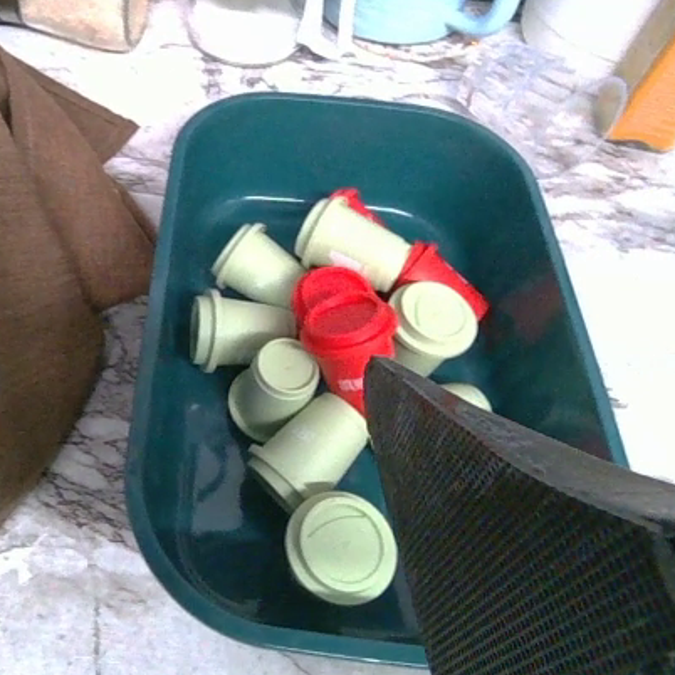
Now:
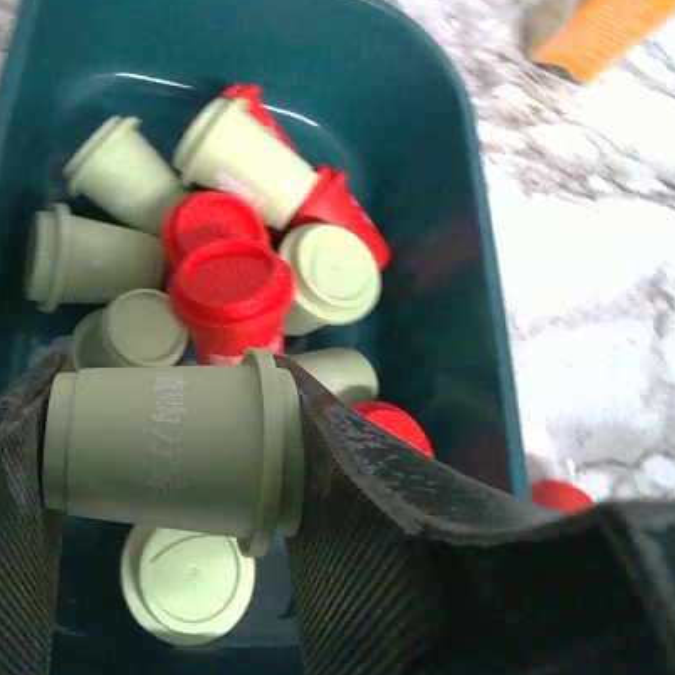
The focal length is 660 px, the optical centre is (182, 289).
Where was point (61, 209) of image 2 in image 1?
[214, 292]
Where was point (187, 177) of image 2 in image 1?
[306, 260]
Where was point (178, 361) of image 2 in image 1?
[315, 390]
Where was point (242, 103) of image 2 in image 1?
[342, 200]
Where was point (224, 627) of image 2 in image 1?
[378, 587]
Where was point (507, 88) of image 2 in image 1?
[587, 165]
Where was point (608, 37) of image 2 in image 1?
[673, 108]
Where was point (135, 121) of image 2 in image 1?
[261, 226]
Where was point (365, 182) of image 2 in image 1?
[456, 251]
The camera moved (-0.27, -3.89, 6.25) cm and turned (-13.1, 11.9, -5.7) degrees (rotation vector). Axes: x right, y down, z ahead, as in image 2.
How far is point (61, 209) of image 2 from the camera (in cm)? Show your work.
Match in image 1: (214, 292)
Lens distortion: small
Corrected for the turn = (214, 292) rotated by (13.1, -11.9, 5.7) degrees = (82, 134)
Shift in y = 134 - 209 = -75 px
Pixels from centre = 134 - 289 = -155 px
Depth = (focal length * move down - pixels from centre * move ahead) / shift = (660 * (-3.89) - (-155) * 6.25) / (-75) = (-2567.4 - (-968.75)) / (-75) = -1598.65 / (-75) = 21.3 cm
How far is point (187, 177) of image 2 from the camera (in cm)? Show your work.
Match in image 1: (306, 260)
Lens distortion: small
Corrected for the turn = (306, 260) rotated by (13.1, -11.9, 5.7) degrees = (179, 112)
Shift in y = 112 - 177 = -65 px
Pixels from centre = 112 - 289 = -177 px
Depth = (focal length * move down - pixels from centre * move ahead) / shift = (660 * (-3.89) - (-177) * 6.25) / (-65) = (-2567.4 - (-1106.25)) / (-65) = -1461.15 / (-65) = 22.5 cm
